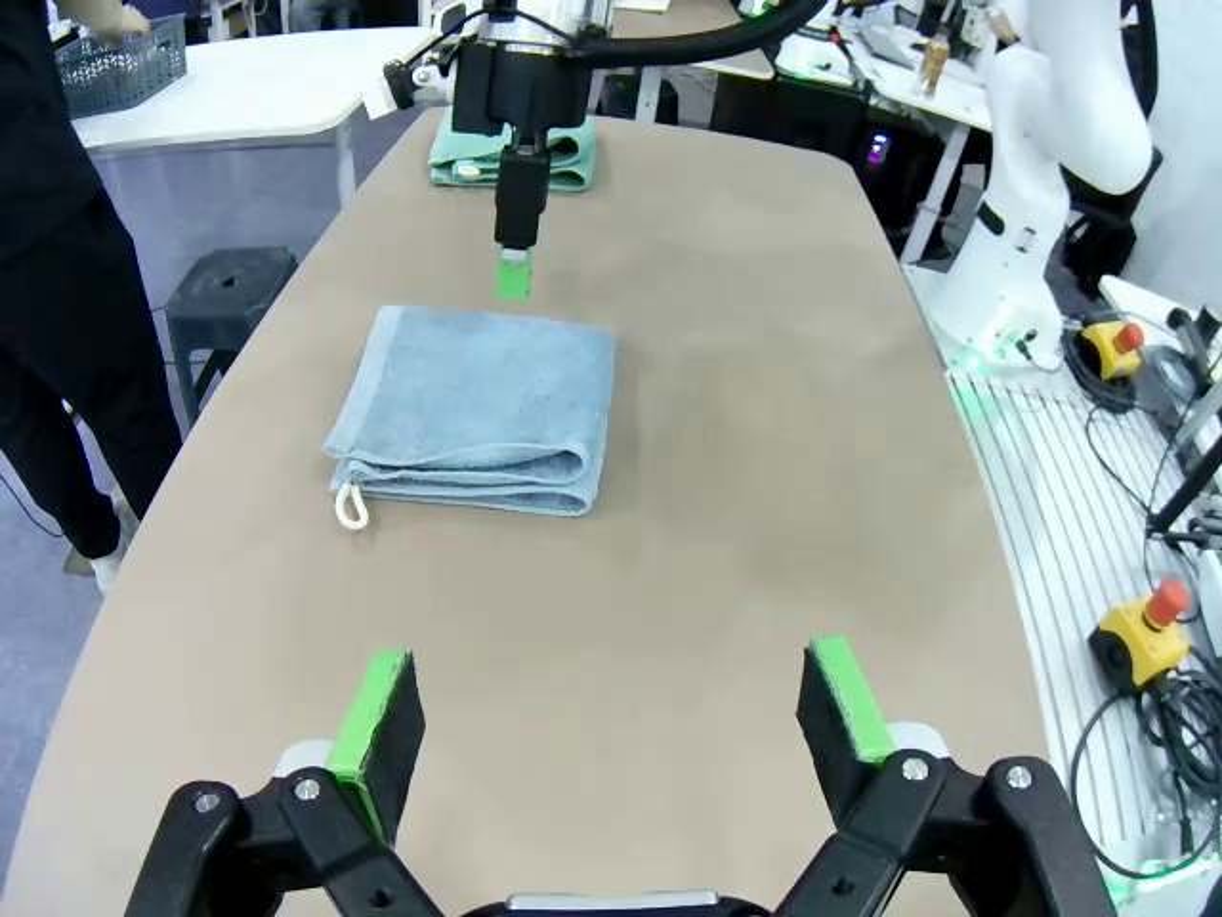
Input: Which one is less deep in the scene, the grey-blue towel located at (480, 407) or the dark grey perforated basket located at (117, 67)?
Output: the grey-blue towel
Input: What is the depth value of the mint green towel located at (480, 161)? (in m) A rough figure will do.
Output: 0.70 meters
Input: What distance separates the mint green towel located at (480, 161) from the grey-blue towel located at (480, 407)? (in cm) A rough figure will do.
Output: 37 centimeters
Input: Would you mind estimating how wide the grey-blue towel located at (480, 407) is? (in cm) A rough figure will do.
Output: 19 centimeters
